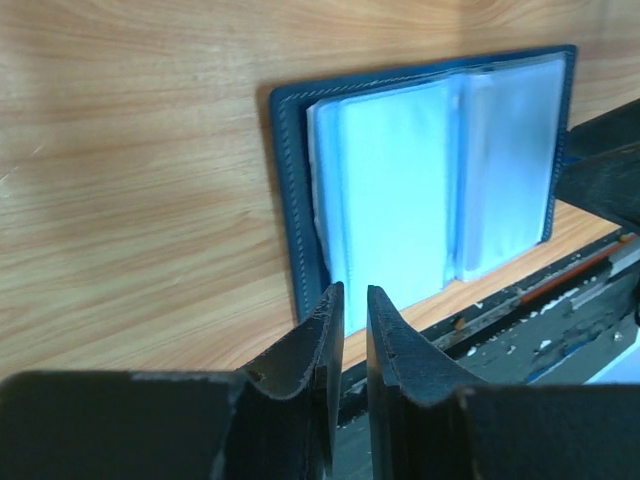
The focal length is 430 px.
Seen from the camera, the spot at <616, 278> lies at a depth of 32.7 cm.
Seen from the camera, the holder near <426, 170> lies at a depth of 17.2 cm.
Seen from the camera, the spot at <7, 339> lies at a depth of 12.8 cm.
